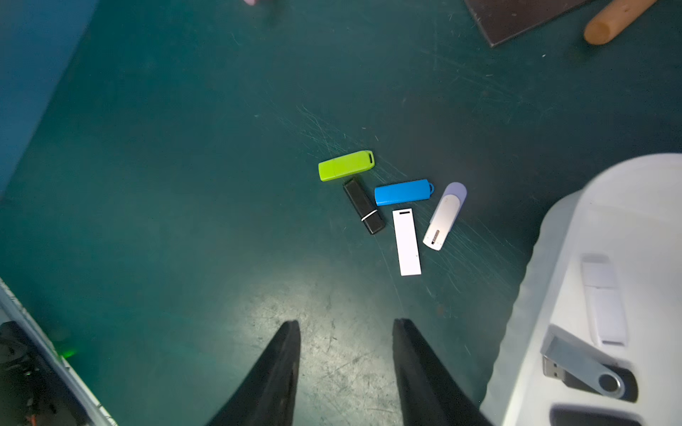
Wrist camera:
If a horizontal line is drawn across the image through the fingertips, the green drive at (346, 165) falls above it.
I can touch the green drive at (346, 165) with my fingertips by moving 0.6cm right, 1.3cm up and 17.4cm forward.
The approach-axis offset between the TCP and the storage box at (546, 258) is 6.7cm.
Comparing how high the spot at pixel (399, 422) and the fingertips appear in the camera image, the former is lower.
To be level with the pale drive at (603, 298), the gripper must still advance 7.4cm.
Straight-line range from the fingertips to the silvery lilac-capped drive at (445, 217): 15.9cm.
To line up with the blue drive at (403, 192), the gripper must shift right.
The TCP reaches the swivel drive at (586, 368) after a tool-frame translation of 18.0cm right, 9.0cm down and 4.5cm forward.
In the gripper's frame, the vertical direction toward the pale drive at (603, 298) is down.
